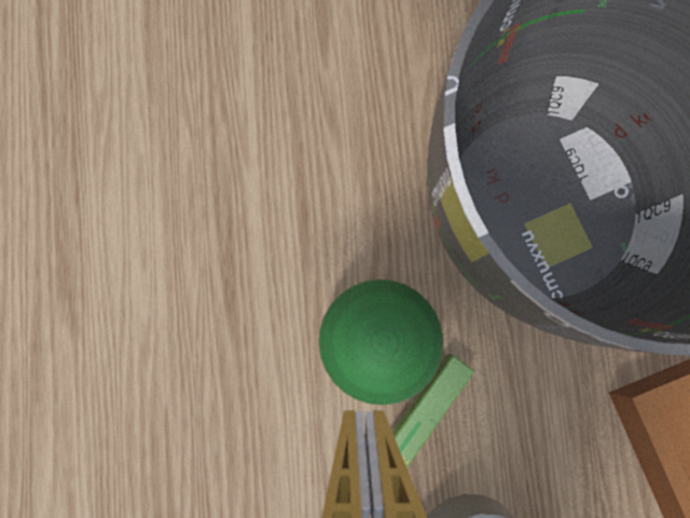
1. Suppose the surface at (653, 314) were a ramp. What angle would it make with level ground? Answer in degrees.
approximately 80 deg
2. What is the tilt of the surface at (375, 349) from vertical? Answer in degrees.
approximately 81 deg
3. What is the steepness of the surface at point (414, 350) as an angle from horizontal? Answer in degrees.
approximately 26 deg
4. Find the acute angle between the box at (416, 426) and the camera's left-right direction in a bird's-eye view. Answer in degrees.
approximately 53 deg
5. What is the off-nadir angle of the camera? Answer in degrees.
approximately 7 deg
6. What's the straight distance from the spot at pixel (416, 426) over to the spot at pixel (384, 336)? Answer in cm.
approximately 6.2 cm
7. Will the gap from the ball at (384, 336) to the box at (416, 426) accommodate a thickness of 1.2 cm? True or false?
false
